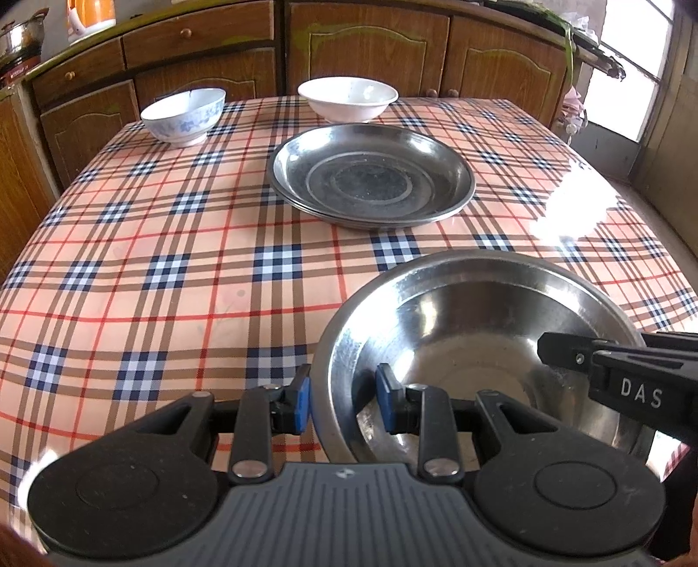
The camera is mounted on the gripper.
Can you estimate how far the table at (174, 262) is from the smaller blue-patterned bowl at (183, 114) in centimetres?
I'd say 22.7 cm.
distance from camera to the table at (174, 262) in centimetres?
26.3 cm from the camera.
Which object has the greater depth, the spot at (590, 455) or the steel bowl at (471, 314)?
the steel bowl at (471, 314)
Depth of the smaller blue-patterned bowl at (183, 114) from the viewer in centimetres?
It's about 33.6 cm away.
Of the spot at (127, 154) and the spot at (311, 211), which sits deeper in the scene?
The spot at (127, 154) is more distant.
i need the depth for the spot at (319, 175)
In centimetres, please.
The spot at (319, 175) sits about 34.3 cm away.
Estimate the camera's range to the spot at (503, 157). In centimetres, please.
Roughly 43.3 cm.
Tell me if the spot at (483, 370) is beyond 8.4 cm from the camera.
yes
